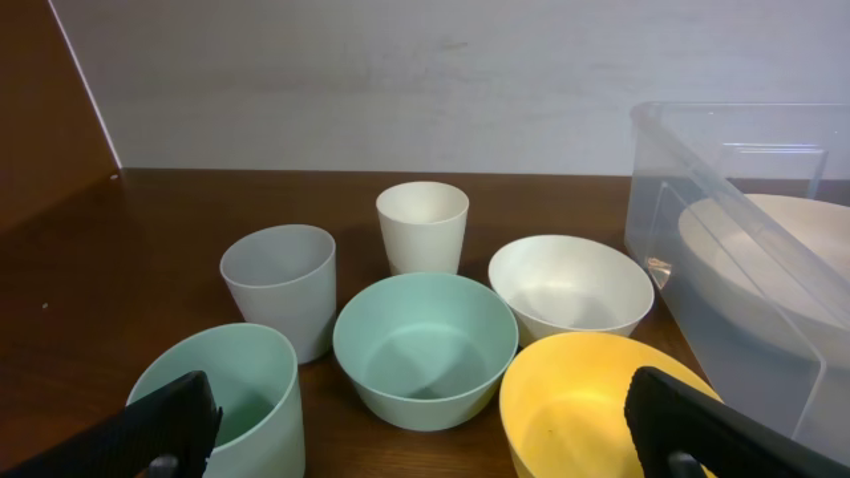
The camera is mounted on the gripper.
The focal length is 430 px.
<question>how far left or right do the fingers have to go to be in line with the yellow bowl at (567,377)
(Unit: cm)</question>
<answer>9.2 cm to the right.</answer>
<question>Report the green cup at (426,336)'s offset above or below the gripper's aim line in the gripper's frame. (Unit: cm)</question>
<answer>14.1 cm down.</answer>
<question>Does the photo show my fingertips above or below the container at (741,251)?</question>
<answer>Below.</answer>
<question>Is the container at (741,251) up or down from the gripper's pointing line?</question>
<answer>Down.</answer>
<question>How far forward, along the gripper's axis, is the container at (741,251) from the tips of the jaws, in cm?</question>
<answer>14.0 cm.</answer>
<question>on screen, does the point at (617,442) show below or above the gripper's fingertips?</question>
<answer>Below.</answer>
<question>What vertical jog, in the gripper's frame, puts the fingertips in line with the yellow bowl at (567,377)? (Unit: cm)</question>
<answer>13.0 cm down.</answer>
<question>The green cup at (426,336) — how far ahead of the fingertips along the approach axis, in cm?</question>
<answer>19.5 cm.</answer>
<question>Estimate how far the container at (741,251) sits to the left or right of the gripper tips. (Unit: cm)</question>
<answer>17.5 cm to the right.</answer>
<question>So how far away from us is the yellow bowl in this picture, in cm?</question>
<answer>27.8 cm.</answer>
